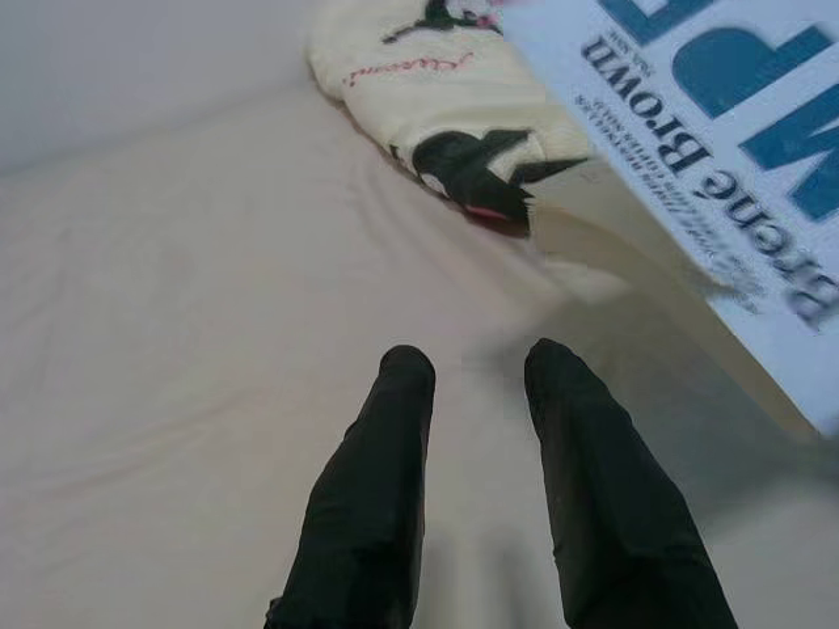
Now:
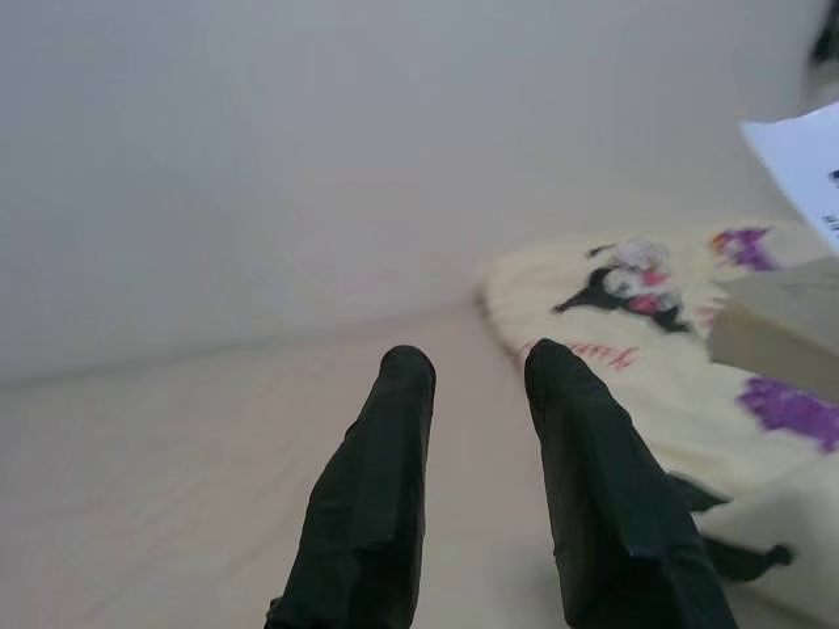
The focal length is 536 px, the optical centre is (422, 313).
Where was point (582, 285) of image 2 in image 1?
[418, 16]
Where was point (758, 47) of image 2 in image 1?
out of view
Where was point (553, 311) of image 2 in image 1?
[385, 42]
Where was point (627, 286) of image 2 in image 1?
[468, 12]
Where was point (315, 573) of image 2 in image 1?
on the gripper
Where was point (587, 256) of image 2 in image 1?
out of view
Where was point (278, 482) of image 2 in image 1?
[38, 265]
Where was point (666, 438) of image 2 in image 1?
[494, 106]
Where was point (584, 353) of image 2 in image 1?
[410, 66]
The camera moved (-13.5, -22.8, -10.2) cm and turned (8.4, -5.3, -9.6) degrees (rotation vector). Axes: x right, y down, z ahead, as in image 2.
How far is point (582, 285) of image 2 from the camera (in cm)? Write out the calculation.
In image 1: (418, 16)
Lens distortion: small
Corrected for the turn = (418, 16) rotated by (-8.4, 5.3, 9.6) degrees = (507, 117)
Shift in y = 117 - 285 = -168 px
Pixels from centre = 117 - 313 = -196 px
Depth = (focal length · move down - pixels from centre · move ahead) / shift = (536 · (-22.8) - (-196) · (-10.2)) / (-168) = (-12220.8 - 1999.2) / (-168) = -14220 / (-168) = 84.6 cm
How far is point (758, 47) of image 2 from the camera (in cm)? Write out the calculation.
In image 1: out of view, so can't triangulate
Depth ≈ 83.0 cm
